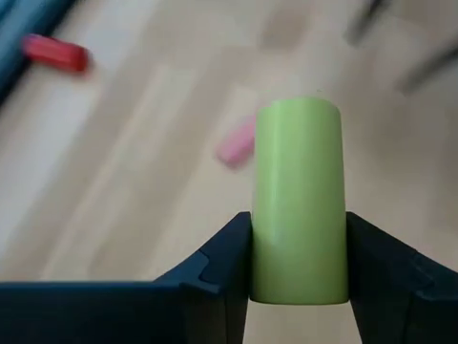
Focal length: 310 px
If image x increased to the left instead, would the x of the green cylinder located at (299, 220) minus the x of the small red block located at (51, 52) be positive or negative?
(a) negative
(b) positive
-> a
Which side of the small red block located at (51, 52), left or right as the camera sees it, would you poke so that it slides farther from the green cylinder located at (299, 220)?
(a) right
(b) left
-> a
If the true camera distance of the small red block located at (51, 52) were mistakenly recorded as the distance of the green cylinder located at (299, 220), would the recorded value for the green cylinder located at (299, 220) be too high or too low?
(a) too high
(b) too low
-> a
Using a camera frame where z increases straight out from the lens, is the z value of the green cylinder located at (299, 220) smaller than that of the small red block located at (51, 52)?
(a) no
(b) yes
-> b
